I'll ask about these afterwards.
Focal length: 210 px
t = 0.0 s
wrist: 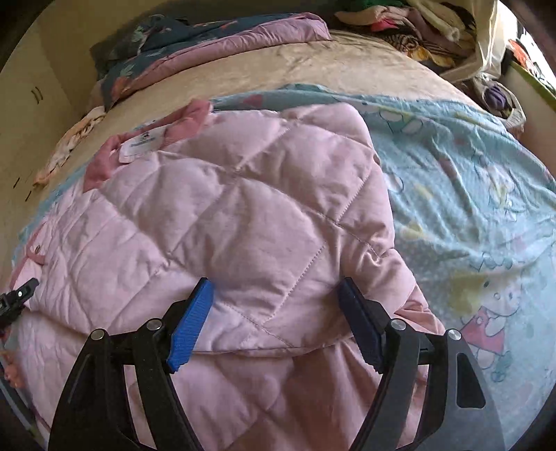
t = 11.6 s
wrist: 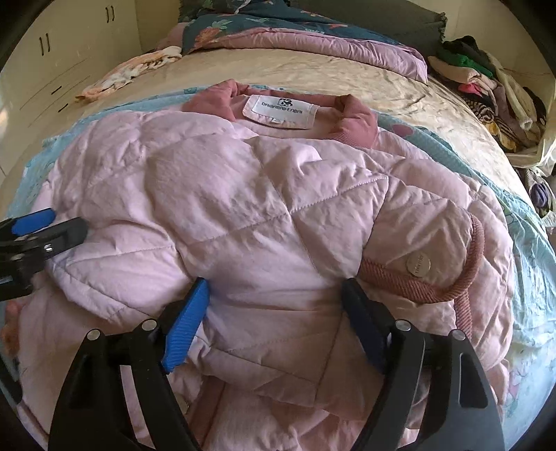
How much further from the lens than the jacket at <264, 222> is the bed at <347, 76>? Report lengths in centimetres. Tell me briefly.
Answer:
By about 36.5 centimetres.
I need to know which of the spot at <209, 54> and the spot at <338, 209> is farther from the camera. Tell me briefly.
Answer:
The spot at <209, 54> is the more distant one.
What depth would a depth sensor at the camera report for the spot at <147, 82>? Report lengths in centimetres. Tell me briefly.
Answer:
It's roughly 47.0 centimetres from the lens.
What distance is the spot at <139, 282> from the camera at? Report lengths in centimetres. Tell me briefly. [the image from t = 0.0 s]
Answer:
The depth is 10.7 centimetres.
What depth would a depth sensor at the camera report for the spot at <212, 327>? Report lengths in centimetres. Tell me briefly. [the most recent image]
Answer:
Looks like 9.4 centimetres.
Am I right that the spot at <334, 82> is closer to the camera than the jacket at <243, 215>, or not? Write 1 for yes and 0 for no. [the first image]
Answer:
0
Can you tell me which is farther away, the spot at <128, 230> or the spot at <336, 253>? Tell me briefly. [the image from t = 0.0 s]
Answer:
The spot at <128, 230> is the farther one.
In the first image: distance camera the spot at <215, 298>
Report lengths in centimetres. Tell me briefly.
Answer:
10.2 centimetres.
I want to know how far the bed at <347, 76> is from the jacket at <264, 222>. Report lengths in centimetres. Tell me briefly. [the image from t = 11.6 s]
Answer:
About 59.2 centimetres.
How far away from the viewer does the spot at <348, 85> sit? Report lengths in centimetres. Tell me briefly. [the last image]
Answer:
Depth: 40.8 centimetres.
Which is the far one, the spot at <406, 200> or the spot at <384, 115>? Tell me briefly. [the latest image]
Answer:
The spot at <384, 115>.
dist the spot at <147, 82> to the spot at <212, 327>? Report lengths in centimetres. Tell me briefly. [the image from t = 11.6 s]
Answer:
Best guess: 75.0 centimetres.
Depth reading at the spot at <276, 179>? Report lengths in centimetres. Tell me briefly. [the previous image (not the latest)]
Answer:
12.5 centimetres or so.
